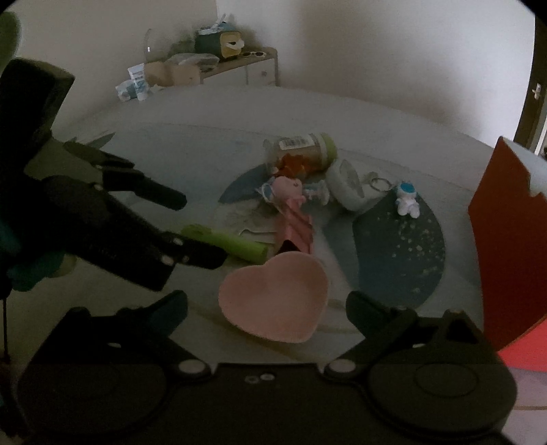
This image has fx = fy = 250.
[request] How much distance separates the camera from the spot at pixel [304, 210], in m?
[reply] 0.254 metres
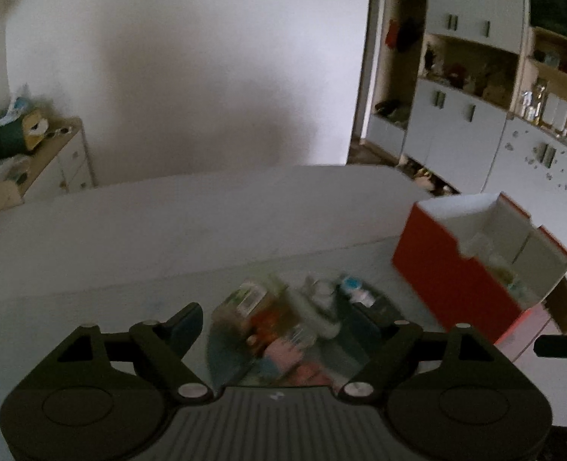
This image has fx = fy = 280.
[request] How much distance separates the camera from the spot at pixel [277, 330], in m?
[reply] 0.286 metres
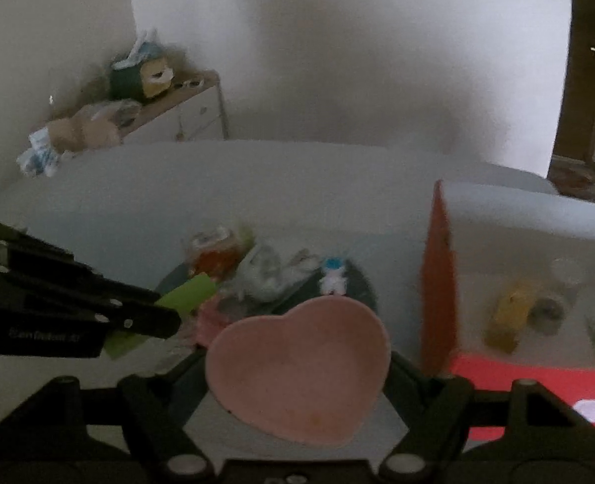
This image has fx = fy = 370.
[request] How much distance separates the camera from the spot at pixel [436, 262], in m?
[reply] 0.299 metres
